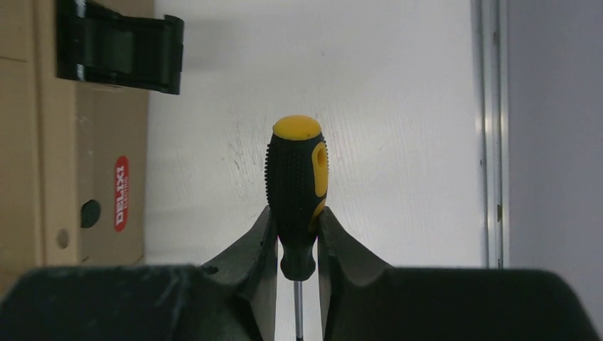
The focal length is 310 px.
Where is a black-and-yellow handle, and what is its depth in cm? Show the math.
Location: (295, 177)
Edges: (267, 198), (326, 198)
Size in pixels = 326 - 267 = 59 px
True size ≈ 2.4 cm
Distance from the camera = focal length · true size / size in pixels = 310 · 2.4 / 59 = 12.6 cm
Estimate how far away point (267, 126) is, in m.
0.359
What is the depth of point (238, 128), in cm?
35.9
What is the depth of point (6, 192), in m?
0.362
